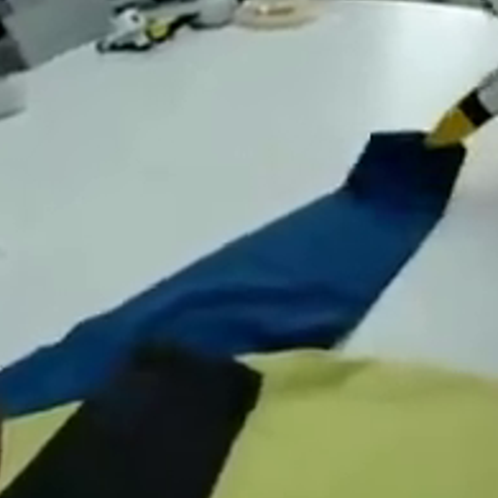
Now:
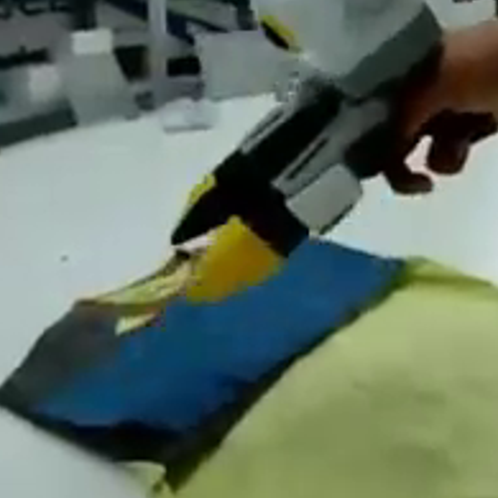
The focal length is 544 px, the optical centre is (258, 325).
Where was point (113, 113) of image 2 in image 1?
out of view
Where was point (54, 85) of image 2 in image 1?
out of view
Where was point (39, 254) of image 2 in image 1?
out of view
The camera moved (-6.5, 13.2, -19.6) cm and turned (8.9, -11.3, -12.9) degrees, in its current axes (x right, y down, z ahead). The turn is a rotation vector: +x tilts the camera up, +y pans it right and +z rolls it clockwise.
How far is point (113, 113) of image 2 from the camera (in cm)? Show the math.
Match in image 1: out of view, so can't triangulate
Depth by eye ≈ 219.8 cm
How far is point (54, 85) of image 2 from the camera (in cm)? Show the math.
Match in image 1: out of view, so can't triangulate
Depth by eye ≈ 214.6 cm
